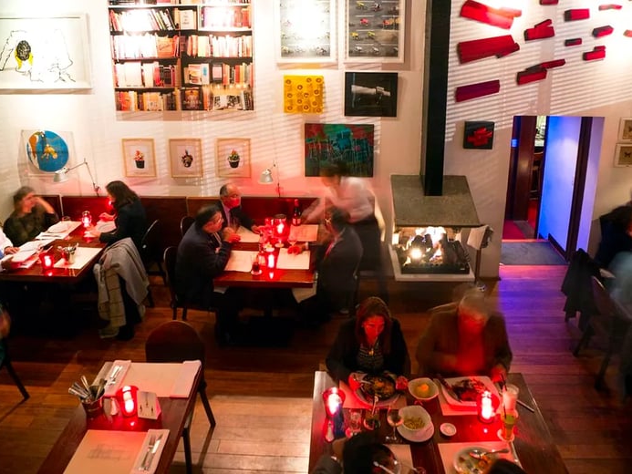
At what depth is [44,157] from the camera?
6.91 meters

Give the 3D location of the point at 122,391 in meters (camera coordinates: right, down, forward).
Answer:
(-1.10, 0.88, 3.45)

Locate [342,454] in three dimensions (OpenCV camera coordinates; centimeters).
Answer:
(13, 105, 294)

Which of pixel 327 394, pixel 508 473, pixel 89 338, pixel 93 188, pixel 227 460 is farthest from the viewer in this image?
pixel 93 188

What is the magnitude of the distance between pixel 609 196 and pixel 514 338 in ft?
7.08

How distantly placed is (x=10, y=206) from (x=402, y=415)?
562 centimetres

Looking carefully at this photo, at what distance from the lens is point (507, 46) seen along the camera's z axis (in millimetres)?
6247

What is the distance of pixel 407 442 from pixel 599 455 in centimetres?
194

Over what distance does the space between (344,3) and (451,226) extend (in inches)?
116

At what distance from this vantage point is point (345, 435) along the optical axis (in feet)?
10.6

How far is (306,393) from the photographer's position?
5.01 m

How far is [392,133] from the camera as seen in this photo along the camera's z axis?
6.57m

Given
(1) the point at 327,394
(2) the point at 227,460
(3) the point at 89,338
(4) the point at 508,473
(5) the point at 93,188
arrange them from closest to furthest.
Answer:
(4) the point at 508,473 → (1) the point at 327,394 → (2) the point at 227,460 → (3) the point at 89,338 → (5) the point at 93,188

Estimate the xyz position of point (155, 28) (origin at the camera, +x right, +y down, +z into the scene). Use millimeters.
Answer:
(-1697, -2203, 6418)

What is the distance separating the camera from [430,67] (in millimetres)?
5709

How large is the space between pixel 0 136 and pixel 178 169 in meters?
2.04

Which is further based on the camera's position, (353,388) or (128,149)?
(128,149)

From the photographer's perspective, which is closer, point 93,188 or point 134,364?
point 134,364

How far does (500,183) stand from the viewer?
22.0 feet

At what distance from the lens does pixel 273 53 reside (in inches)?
252

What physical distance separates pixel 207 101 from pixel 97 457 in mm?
4350

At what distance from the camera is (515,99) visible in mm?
6442

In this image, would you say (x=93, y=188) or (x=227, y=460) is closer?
(x=227, y=460)
